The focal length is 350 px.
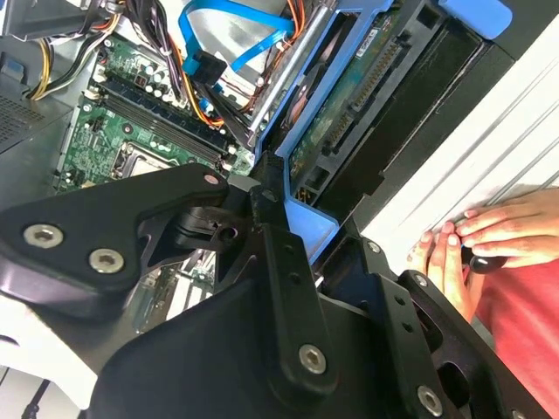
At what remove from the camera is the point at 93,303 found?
6.5 cm

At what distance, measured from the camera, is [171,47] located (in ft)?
0.917

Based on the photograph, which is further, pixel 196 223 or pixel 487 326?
pixel 487 326

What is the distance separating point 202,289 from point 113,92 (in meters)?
0.281

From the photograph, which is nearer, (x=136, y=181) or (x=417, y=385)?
(x=417, y=385)

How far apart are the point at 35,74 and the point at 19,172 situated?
108 millimetres

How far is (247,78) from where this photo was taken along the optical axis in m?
0.306

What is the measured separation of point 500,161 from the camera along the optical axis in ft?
1.379

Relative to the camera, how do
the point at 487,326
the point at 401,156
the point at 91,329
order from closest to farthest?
the point at 91,329, the point at 401,156, the point at 487,326

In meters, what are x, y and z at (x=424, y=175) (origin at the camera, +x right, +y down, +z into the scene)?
(0.182, -0.039, 0.431)

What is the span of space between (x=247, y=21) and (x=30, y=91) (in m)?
0.230

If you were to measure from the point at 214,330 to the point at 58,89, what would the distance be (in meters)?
0.370

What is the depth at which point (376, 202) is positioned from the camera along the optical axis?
0.786 ft

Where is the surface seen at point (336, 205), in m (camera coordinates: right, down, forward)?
(0.022, -0.001, 0.133)

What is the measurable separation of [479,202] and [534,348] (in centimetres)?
28.6

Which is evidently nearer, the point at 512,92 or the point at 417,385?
the point at 417,385

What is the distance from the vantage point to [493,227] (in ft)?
1.372

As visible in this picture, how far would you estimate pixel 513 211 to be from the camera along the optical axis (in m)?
0.414

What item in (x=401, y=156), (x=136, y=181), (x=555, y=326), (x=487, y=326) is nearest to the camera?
(x=136, y=181)

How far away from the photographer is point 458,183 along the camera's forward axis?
436mm

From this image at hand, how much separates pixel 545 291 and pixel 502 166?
0.909 ft

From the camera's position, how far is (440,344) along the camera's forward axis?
0.341 feet

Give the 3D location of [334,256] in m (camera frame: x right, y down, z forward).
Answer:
(0.023, 0.020, 0.139)
